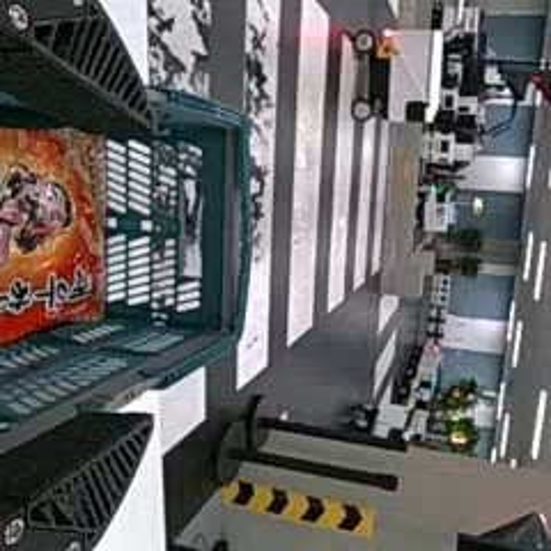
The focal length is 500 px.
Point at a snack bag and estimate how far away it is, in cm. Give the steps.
Pixel: (12, 180)
Edges: (13, 129), (13, 340)
Size in pixels = 340 - 129 = 211 px
Physical size ≈ 15.2 cm
Distance = focal length * physical size / size in pixels = 500 * 15.2 / 211 = 36.0 cm
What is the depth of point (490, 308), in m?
13.810
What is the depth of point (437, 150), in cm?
878.0
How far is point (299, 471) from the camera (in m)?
2.652
